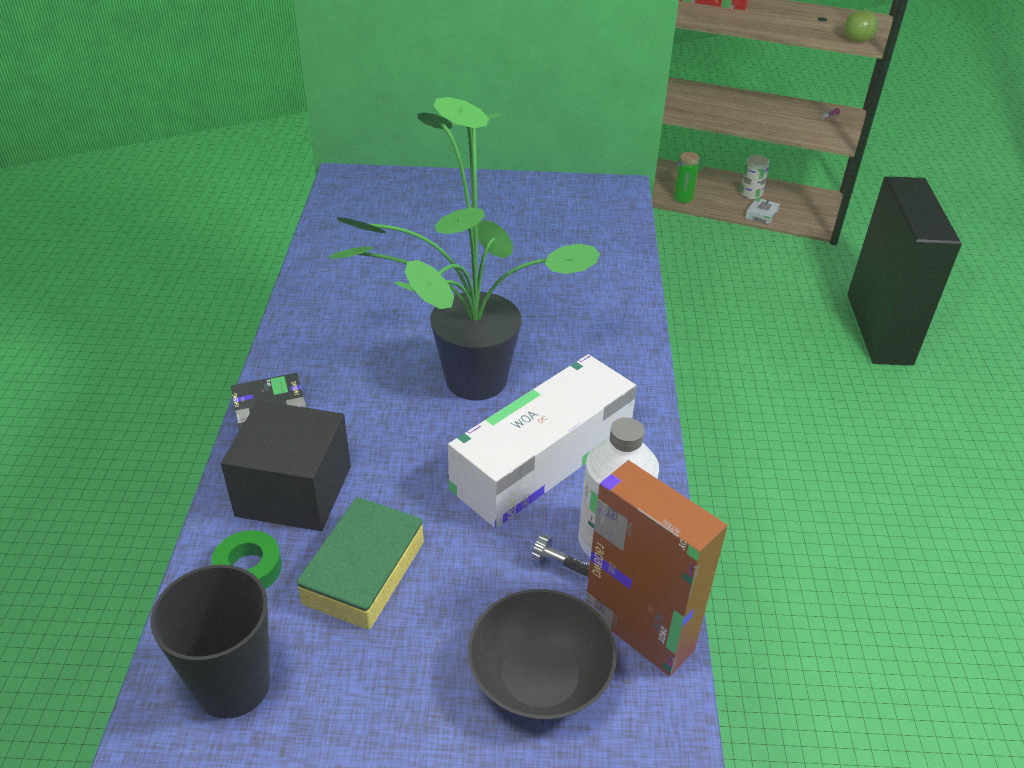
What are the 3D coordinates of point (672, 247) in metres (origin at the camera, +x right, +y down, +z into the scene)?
(0.446, -0.380, 2.683)

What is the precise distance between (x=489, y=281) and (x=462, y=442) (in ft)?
1.23

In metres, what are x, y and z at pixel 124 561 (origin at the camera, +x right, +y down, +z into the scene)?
(-0.739, 0.339, 1.841)

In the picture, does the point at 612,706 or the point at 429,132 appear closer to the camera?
the point at 612,706

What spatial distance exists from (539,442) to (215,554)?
1.071 ft

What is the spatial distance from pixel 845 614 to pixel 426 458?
1.09m

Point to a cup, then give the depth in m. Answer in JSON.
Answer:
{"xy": [212, 627], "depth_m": 0.820}

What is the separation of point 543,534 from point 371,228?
354 mm

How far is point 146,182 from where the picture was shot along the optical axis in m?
2.88

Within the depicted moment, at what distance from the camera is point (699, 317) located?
244.8cm

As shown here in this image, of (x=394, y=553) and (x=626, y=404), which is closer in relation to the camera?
(x=394, y=553)

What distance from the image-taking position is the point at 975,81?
3.54 meters

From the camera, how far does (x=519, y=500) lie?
967 mm

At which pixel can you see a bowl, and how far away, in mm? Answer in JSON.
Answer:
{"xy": [542, 654], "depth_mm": 852}

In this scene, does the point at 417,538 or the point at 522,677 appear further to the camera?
the point at 417,538

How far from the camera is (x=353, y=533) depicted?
0.91m

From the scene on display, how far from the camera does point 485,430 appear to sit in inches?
38.08

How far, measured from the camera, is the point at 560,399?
100.4cm

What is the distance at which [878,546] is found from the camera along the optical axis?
1.91 m
